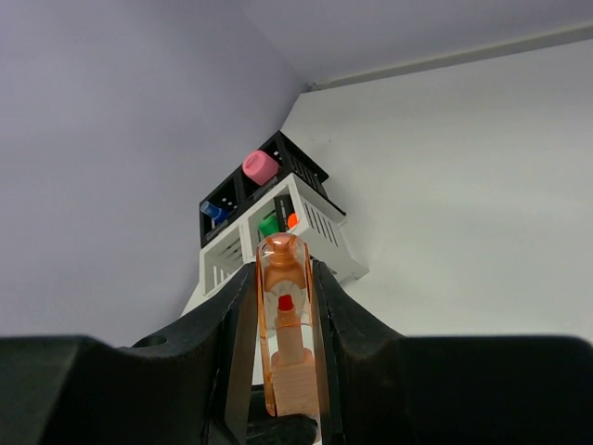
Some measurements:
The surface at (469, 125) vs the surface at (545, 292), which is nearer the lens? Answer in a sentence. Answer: Of the surface at (545, 292) and the surface at (469, 125), the one nearer the lens is the surface at (545, 292).
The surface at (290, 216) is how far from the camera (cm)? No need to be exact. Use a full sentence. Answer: The distance between the camera and the surface at (290, 216) comes out to 44 cm.
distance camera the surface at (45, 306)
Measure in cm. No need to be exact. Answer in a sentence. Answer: The distance between the lens and the surface at (45, 306) is 61 cm.
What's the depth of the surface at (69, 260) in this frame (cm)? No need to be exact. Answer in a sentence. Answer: The camera is separated from the surface at (69, 260) by 62 cm.
